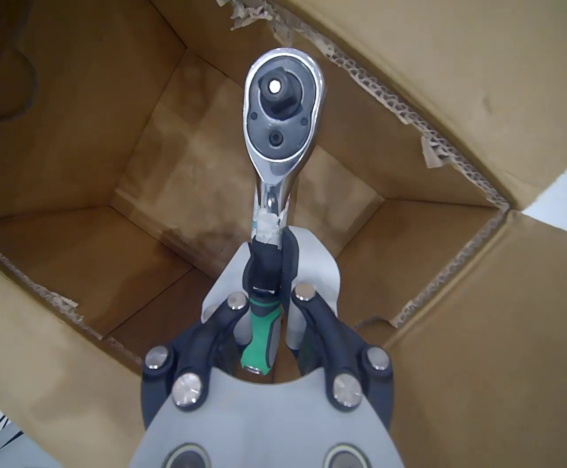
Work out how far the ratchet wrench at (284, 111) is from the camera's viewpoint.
Roughly 83 millimeters.
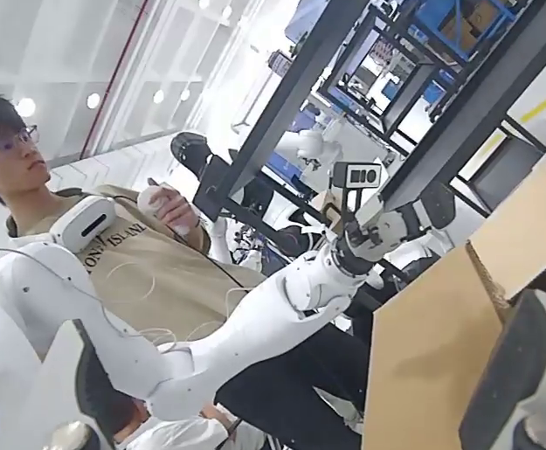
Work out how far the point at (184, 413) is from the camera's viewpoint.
Roughly 662 millimeters.
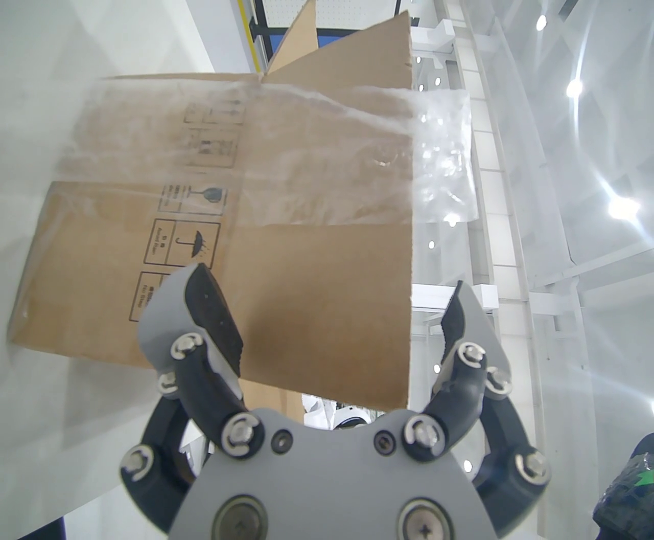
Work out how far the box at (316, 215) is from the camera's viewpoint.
Roughly 138 millimeters.
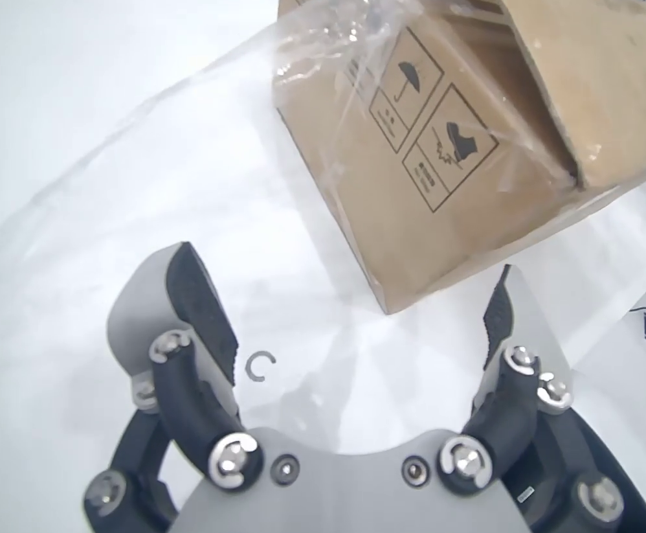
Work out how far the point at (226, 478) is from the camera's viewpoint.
Roughly 60 millimeters.
